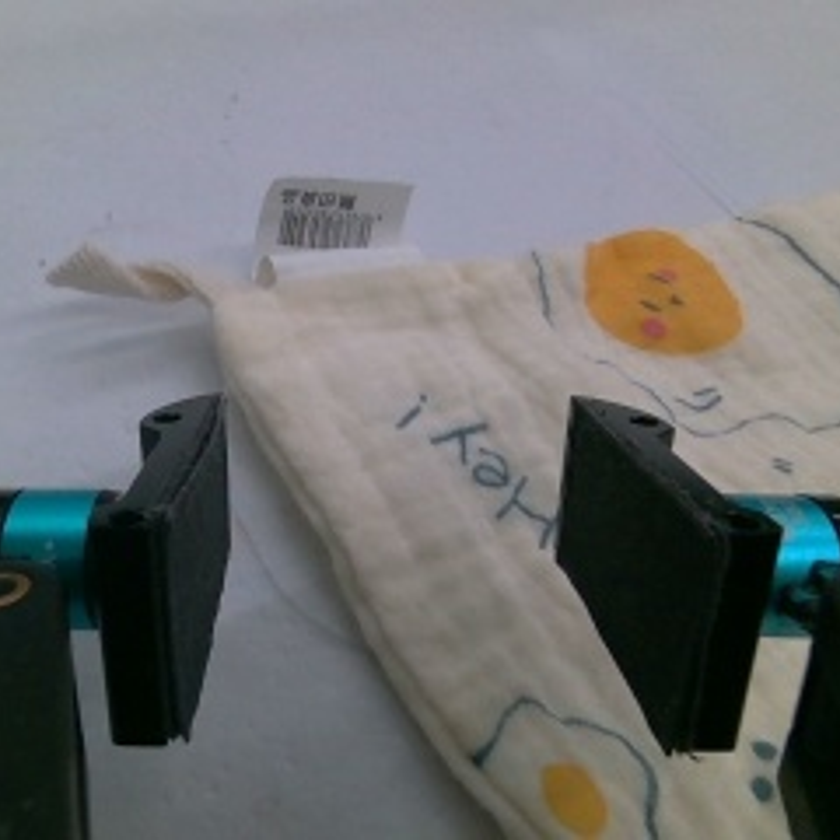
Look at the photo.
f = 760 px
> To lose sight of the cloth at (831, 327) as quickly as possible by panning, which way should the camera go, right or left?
Left.
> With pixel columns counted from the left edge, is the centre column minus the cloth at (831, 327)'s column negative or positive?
Negative.
